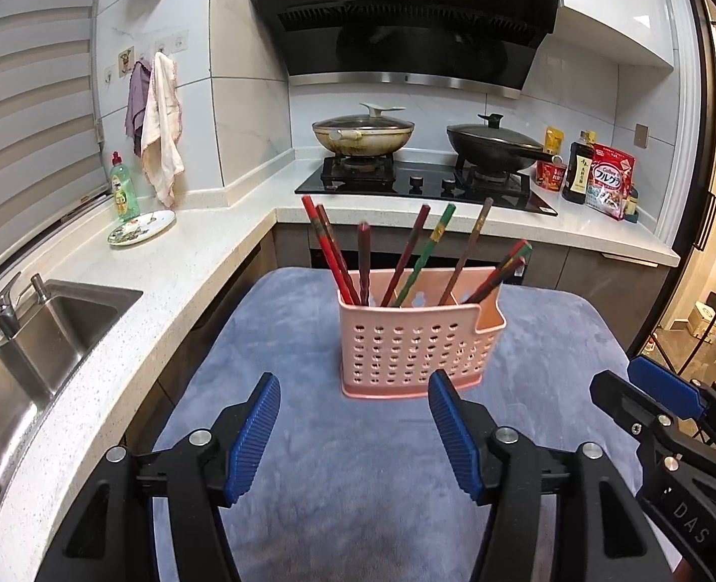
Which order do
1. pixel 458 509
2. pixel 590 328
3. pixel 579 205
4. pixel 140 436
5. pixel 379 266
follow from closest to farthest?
pixel 458 509, pixel 140 436, pixel 590 328, pixel 379 266, pixel 579 205

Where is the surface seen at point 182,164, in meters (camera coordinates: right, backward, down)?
(-0.473, -0.691, -0.345)

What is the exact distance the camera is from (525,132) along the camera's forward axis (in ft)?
3.354

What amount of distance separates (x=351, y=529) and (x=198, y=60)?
927 mm

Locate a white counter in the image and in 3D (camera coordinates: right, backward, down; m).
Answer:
(191, 260), at (-0.316, -0.525, -0.059)

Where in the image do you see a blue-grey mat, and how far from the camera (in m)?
(301, 496), 0.257 m

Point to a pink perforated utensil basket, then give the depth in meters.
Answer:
(417,351), 0.316 meters

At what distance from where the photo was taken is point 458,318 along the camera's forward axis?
29.3 cm

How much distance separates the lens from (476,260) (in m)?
0.762

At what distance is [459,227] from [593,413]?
0.515 m

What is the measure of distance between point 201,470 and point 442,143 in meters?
1.293

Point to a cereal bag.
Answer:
[608, 180]

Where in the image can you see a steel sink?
[25,361]

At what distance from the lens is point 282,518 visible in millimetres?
235

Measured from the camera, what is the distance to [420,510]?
246 mm

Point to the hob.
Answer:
[422,180]

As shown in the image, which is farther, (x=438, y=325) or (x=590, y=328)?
(x=590, y=328)

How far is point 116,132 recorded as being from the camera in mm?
628

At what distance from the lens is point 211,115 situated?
2.008ft

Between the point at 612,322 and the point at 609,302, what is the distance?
11.0cm

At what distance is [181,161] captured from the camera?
2.124 feet

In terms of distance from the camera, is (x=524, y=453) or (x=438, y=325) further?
(x=438, y=325)

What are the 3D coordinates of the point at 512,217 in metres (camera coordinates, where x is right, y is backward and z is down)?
(0.398, -0.710, -0.188)
